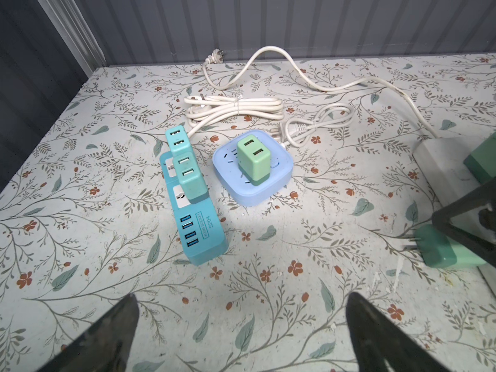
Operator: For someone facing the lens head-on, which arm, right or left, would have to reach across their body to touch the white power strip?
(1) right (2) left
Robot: 1
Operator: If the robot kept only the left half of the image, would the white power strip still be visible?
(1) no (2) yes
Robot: 1
